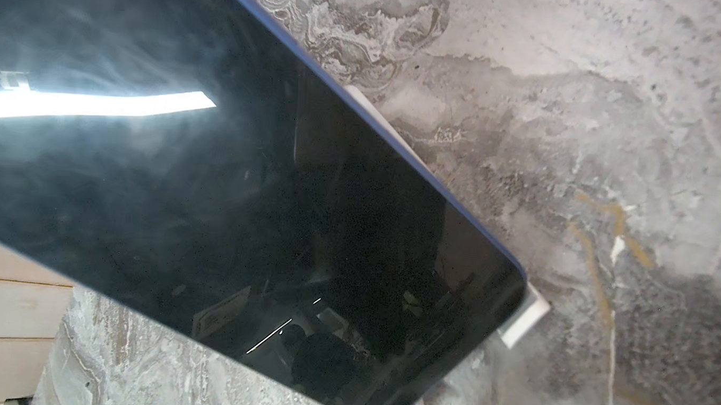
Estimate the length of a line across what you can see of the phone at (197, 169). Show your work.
Actual size: about 7.0 cm
Edge pixels: (128, 306), (273, 19)
Apparent size = sqrt((273 - 128)^2 + (306 - 19)^2) = 322 px
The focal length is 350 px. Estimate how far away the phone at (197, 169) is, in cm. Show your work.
Depth = focal length * actual size / apparent size = 350 * 7.0 / 322 = 7.6 cm
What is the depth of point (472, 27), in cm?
14.4
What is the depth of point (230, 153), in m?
0.073
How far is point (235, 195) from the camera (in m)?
0.077
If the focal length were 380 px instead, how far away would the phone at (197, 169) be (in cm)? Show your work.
Depth = focal length * actual size / apparent size = 380 * 7.0 / 322 = 8.3 cm
